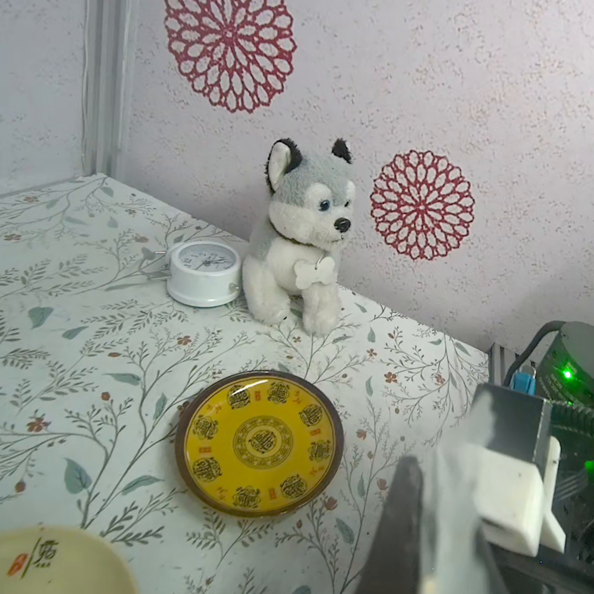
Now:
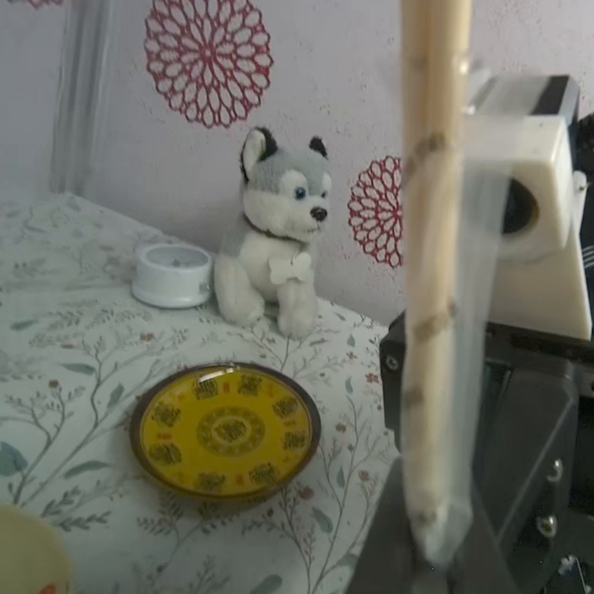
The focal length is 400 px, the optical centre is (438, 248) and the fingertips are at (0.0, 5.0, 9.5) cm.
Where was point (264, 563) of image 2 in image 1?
[295, 574]
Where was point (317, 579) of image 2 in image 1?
[341, 589]
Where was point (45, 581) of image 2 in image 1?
out of view
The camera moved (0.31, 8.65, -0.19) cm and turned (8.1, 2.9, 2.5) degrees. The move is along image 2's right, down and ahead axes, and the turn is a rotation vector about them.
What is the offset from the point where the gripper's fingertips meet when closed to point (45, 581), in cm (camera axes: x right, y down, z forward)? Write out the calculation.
In image 1: out of view, so can't triangulate
Estimated depth ≈ 21.4 cm
Right of the camera ≈ -21.1 cm
Down from the camera ≈ 16.8 cm
Offset = (right, down, depth) − fingertips = (-21.1, 16.8, 21.4) − (0.0, 5.0, 9.5) = (-21.1, 11.8, 11.9) cm
Between the fingers? no
